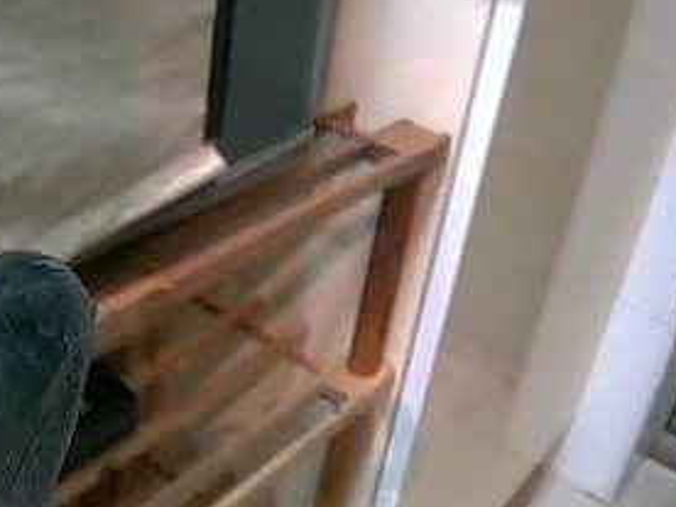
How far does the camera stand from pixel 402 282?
0.677 metres

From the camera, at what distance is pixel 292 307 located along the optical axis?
717 millimetres

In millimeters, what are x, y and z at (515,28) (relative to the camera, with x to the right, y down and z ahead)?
(102, -131, 570)

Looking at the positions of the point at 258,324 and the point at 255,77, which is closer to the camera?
the point at 255,77

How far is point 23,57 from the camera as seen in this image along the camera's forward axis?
30.9cm

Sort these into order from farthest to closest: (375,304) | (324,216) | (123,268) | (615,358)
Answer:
(615,358), (375,304), (324,216), (123,268)

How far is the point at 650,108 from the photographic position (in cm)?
92.6

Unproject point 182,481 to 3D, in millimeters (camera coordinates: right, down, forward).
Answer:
(-93, 134, 587)

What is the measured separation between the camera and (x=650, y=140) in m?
0.974

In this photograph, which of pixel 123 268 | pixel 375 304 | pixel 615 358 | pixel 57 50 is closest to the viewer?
pixel 57 50

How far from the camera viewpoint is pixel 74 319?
0.097 metres

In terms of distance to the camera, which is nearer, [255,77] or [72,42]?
[72,42]

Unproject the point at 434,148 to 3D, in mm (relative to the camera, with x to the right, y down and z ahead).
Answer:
(57, -64, 598)

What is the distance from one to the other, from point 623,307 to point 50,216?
35.72 inches

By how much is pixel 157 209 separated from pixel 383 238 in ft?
0.857

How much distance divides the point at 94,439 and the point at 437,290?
0.800 feet

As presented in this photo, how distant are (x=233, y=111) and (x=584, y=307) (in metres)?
0.665

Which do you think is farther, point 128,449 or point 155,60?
point 128,449

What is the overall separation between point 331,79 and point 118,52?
0.313 meters

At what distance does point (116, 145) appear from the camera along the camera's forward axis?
36.8cm

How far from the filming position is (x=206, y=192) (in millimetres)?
445

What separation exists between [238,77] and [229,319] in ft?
1.067

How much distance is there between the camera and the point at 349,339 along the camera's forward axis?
2.296 feet
